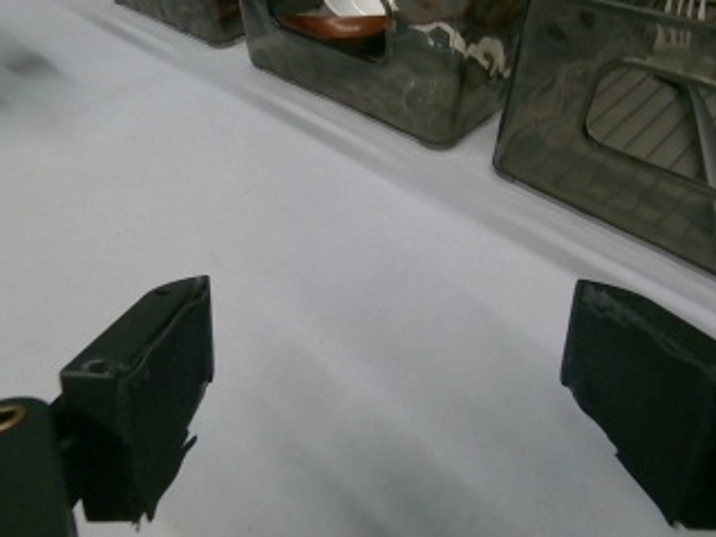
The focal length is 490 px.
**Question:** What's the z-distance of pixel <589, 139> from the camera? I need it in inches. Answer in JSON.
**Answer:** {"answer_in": 7.1}

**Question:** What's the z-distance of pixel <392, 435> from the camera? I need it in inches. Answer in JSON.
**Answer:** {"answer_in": 5.5}

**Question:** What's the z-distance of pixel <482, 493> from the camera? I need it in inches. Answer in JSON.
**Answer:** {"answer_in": 5.0}

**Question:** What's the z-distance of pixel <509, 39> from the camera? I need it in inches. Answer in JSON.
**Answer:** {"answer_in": 8.5}

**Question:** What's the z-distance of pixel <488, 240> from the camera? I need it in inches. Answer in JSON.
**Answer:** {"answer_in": 7.5}

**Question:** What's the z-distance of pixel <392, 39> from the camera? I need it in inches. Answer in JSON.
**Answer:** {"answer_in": 8.2}

